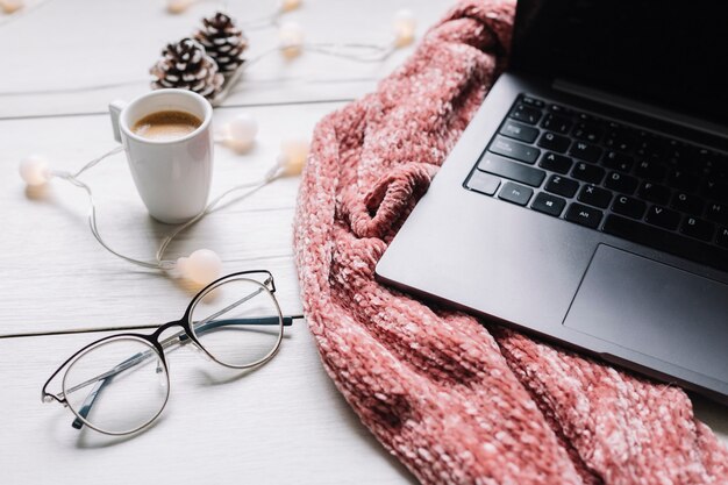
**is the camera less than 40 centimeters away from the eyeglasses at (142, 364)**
No.

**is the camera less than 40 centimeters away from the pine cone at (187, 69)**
No.

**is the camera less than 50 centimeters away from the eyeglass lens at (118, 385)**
No.

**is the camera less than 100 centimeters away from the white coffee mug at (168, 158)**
Yes.

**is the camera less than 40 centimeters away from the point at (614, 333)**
No.

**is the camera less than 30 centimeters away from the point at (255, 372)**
No.

